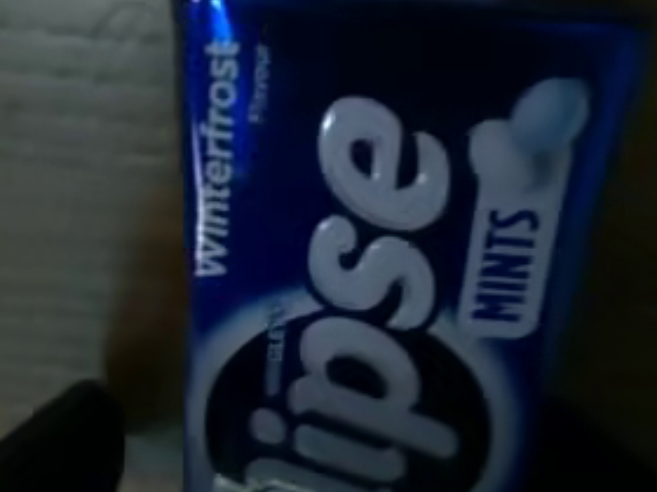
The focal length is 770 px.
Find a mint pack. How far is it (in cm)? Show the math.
Location: (390, 287)
Opposite edges: (191, 268), (583, 268)
Span in pixels = 583 - 191 = 392 px
Actual span: about 3.4 cm
Depth = focal length * actual span / span in pixels = 770 * 3.4 / 392 = 6.7 cm
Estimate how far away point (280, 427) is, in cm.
7.0
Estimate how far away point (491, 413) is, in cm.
6.8
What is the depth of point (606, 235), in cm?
9.1
